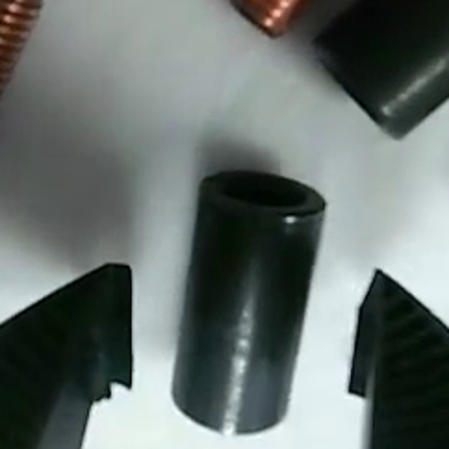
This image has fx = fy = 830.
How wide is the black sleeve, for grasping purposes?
1.7 centimetres.
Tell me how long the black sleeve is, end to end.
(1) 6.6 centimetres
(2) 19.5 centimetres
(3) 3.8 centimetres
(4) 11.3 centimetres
(3) 3.8 centimetres
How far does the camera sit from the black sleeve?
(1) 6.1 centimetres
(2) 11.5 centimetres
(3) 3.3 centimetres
(2) 11.5 centimetres
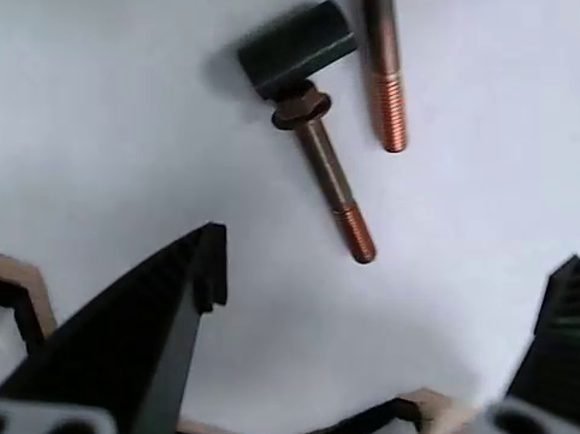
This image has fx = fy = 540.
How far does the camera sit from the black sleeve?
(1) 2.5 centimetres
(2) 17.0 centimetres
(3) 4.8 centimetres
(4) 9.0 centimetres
(2) 17.0 centimetres
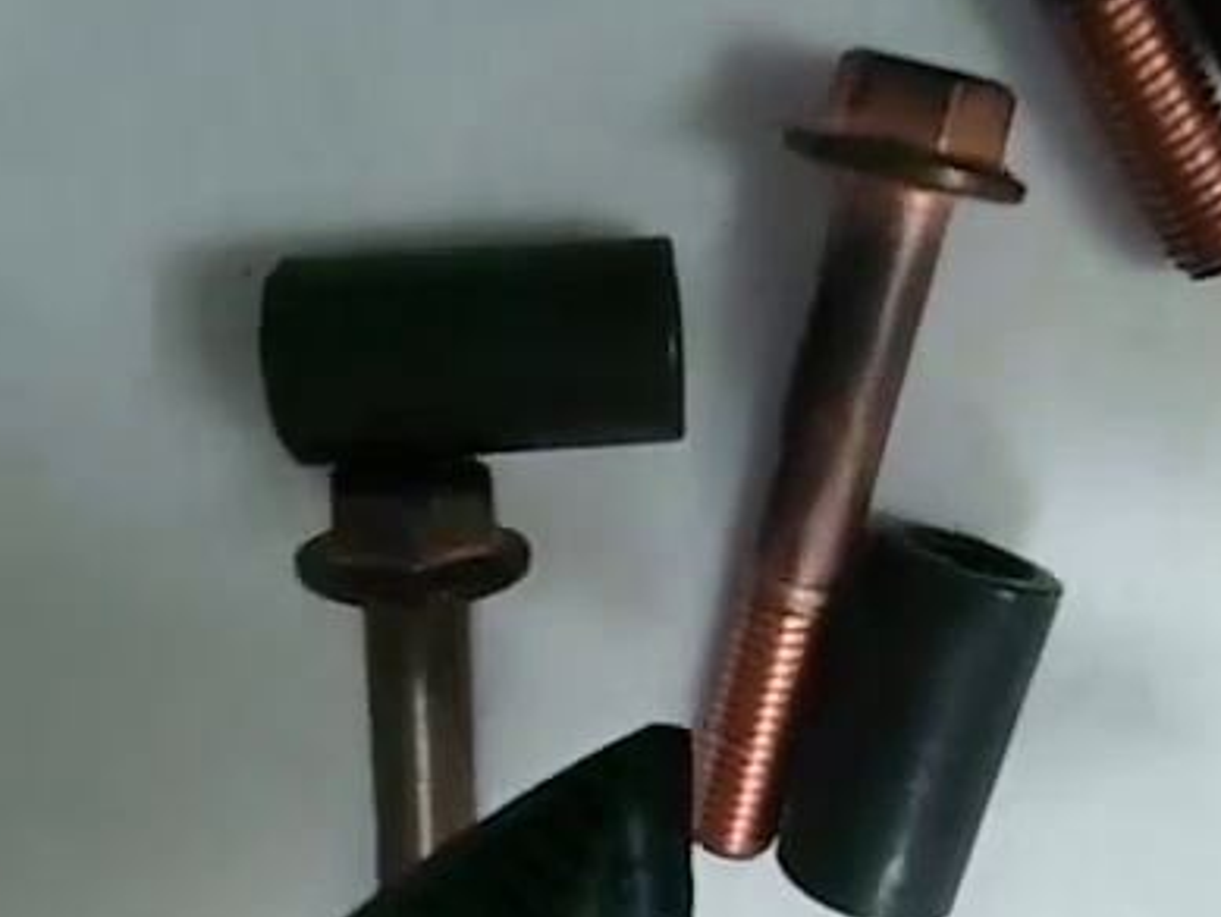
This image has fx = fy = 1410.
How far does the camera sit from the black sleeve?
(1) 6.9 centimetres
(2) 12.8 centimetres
(2) 12.8 centimetres
